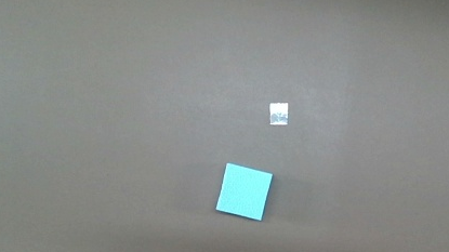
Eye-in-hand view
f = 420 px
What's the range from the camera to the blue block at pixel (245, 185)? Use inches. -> 20.9 in
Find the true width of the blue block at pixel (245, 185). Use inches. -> 2.3 in
